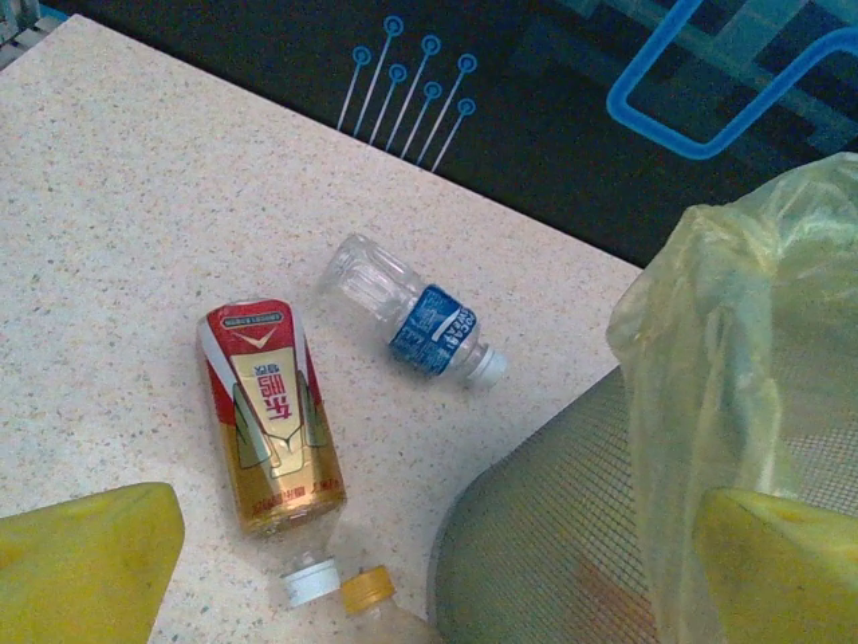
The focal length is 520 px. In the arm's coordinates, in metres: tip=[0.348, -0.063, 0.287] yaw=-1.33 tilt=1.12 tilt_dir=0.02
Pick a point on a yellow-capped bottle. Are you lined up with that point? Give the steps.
Yellow-capped bottle: at (365, 591)
Spot straight below the gripper: (240, 622)
Gap right in the image ≈ 0.062 m
Gap up in the image ≈ 0.016 m
Image right, in the arm's axes = (cos(yaw), sin(yaw)) = (cos(-1.33), sin(-1.33)) = (0.238, -0.971)
Image up, in the arm's axes = (-sin(yaw), cos(yaw)) = (0.971, 0.238)
Move = gap right · image right + gap up · image up = 0.062 · (0.238, -0.971) + 0.016 · (0.971, 0.238) = (0.030, -0.056) m
Goal = tip + move = (0.348, -0.063) + (0.030, -0.056) = (0.378, -0.119) m
Length of the move = √(0.030² + (-0.056)²) = 0.064 m
Lined up (within 0.02 m)? 0.064 ≥ 0.02, so no
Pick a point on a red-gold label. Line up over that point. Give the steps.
Red-gold label: at (270, 409)
Spot straight below the gripper: (240, 622)
Gap right in the image ≈ -0.012 m (measured in the arm's xy plane; from this camera angle, the point appears right of the landing spot)
Gap up in the image ≈ 0.105 m
Image right, in the arm's axes = (cos(yaw), sin(yaw)) = (cos(-1.33), sin(-1.33)) = (0.238, -0.971)
Image up, in the arm's axes = (-sin(yaw), cos(yaw)) = (0.971, 0.238)
Move = gap right · image right + gap up · image up = -0.012 · (0.238, -0.971) + 0.105 · (0.971, 0.238) = (0.099, 0.037) m
Goal = tip + move = (0.348, -0.063) + (0.099, 0.037) = (0.447, -0.026) m
Length of the move = √(0.099² + 0.037²) = 0.106 m
Lined up before moving (within 0.02 m)? 0.106 ≥ 0.02, so no
